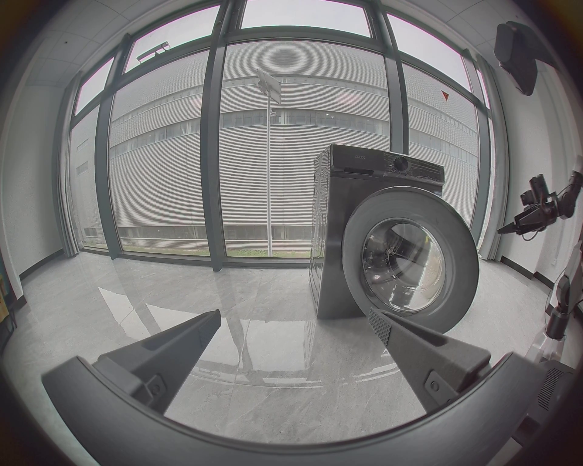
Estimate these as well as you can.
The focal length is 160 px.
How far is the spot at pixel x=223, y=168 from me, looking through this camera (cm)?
115
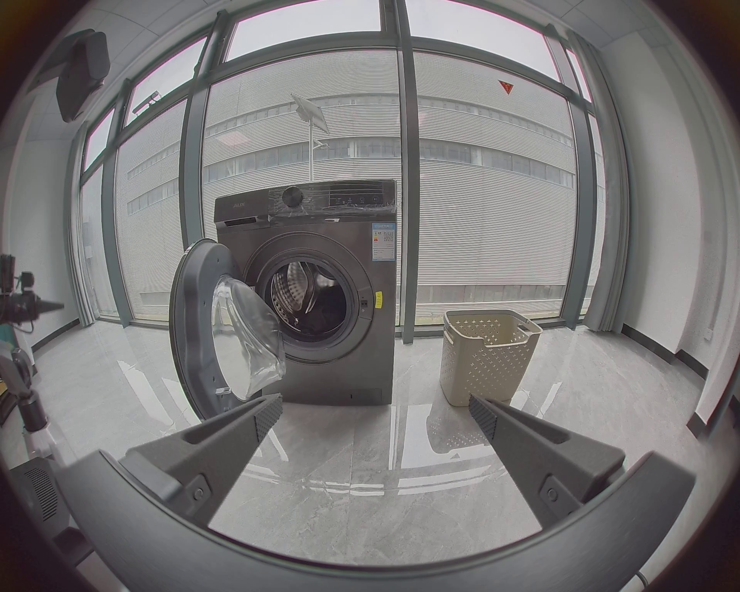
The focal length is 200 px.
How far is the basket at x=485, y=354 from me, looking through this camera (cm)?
64
